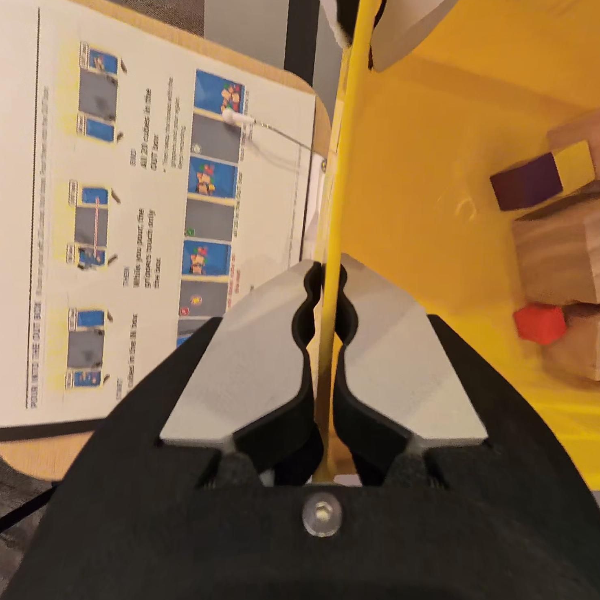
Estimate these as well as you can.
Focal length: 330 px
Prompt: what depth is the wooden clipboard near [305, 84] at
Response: 0.285 m

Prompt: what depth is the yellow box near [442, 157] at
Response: 0.188 m

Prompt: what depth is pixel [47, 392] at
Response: 0.251 m

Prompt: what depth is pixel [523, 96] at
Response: 0.185 m

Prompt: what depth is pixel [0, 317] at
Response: 0.235 m

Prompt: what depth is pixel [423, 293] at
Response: 0.202 m

